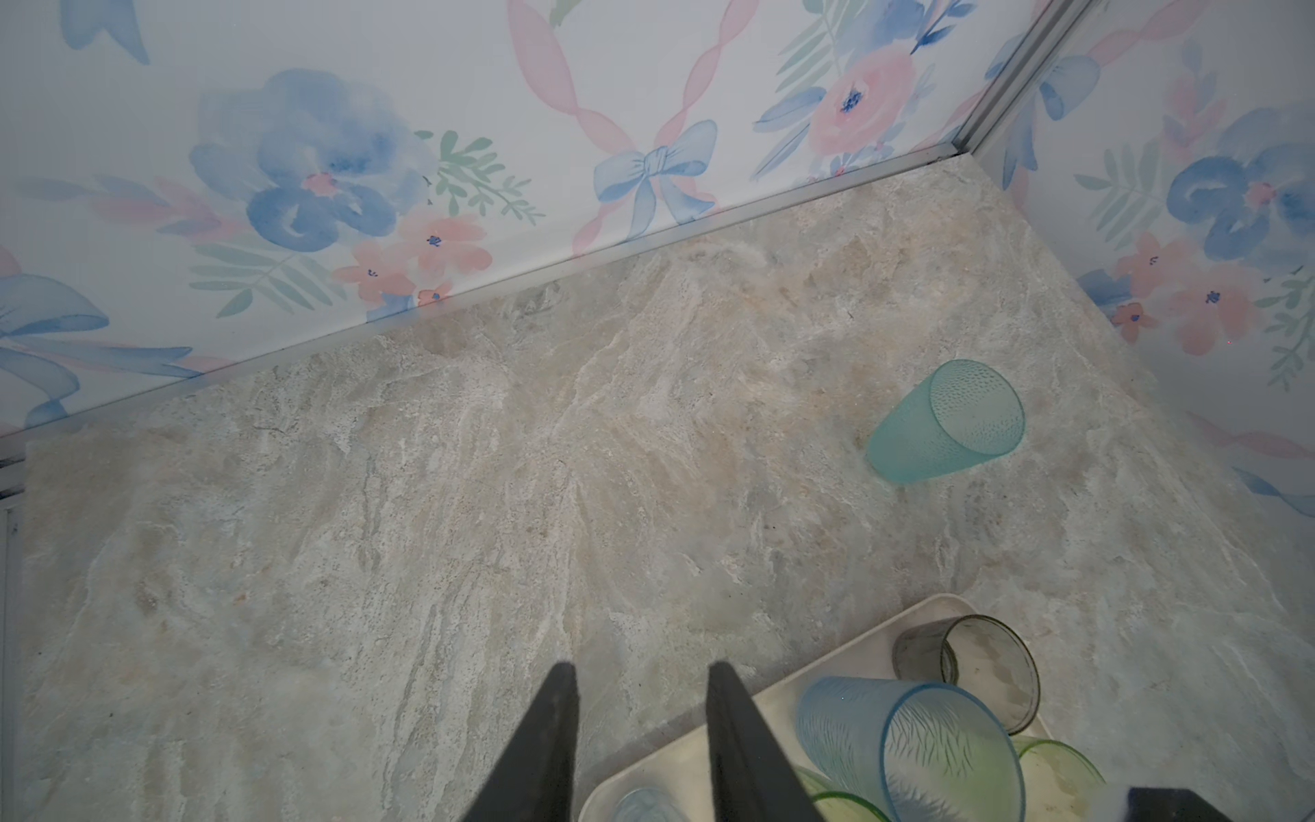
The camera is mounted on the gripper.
Tell me the coordinates of the tall green tumbler in the camera's frame of reference, where the axes are x right, y down, z forward, in cm.
(24.1, 0.6, 36.4)
